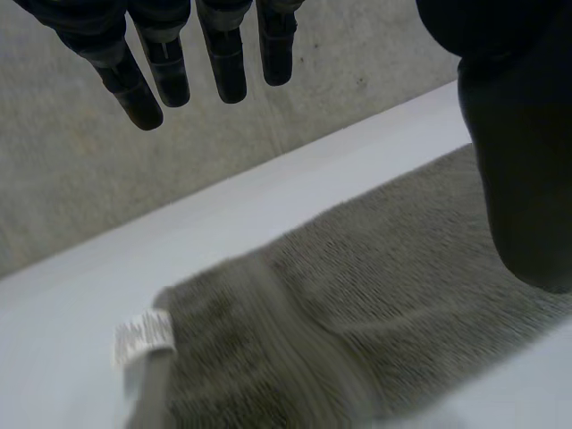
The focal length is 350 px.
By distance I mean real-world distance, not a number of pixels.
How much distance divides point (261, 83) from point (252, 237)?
33.0cm

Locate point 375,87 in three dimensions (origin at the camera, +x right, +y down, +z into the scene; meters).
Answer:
(0.184, -0.269, 0.722)

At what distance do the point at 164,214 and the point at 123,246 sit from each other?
91mm

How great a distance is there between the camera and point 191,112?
0.601 m

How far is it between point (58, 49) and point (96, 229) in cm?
27.9

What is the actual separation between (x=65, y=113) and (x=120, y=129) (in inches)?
3.05

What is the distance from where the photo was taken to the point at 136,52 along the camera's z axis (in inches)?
21.36

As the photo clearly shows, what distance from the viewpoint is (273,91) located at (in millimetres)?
645

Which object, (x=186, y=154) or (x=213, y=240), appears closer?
(x=213, y=240)

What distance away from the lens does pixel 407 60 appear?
73.3 centimetres

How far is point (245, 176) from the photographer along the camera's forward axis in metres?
0.639

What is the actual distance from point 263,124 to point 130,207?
281mm

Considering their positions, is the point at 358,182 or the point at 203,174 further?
the point at 203,174

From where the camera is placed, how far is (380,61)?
709 mm

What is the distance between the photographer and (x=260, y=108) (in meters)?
0.645

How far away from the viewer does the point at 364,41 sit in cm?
68.6

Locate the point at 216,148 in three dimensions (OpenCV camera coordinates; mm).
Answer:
(-127, -124, 636)

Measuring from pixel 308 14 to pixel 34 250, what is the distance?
2.042ft

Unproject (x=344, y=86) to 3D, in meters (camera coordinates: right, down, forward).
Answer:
(0.114, -0.261, 0.695)

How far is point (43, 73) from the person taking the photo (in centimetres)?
50.7
